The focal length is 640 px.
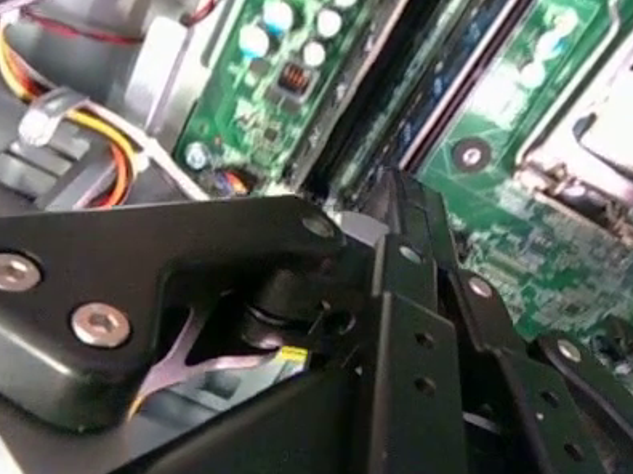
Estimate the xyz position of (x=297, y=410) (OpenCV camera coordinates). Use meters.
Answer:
(-0.002, 0.022, 0.081)

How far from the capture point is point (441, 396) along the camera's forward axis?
3.29 inches

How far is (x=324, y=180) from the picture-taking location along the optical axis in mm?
201

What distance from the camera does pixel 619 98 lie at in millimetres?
174

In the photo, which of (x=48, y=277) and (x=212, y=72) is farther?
(x=212, y=72)

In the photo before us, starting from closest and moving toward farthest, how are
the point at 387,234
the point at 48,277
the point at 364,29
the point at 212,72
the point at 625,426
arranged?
the point at 48,277
the point at 625,426
the point at 387,234
the point at 364,29
the point at 212,72

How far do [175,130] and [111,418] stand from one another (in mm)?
142

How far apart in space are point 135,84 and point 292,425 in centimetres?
14.9

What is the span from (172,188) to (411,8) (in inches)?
4.02

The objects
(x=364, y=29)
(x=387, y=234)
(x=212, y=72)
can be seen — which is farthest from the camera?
(x=212, y=72)

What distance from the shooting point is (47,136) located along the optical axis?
0.169m

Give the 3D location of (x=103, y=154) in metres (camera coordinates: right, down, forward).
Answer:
(-0.060, -0.023, 0.183)

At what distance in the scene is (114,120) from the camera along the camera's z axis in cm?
18.6

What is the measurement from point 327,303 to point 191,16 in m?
0.114

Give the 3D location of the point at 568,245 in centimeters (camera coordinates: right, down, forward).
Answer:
(8.4, 0.3, 20.6)

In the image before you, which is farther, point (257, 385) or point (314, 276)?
point (257, 385)

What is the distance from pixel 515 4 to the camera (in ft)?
0.551

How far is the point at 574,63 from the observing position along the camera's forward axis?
0.575 ft

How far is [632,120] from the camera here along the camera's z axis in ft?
0.579

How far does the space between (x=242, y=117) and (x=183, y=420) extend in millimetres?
138

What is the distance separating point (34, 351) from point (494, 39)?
0.480ft

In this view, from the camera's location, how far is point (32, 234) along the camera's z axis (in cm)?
8.4

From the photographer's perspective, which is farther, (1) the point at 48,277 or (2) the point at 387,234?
(2) the point at 387,234
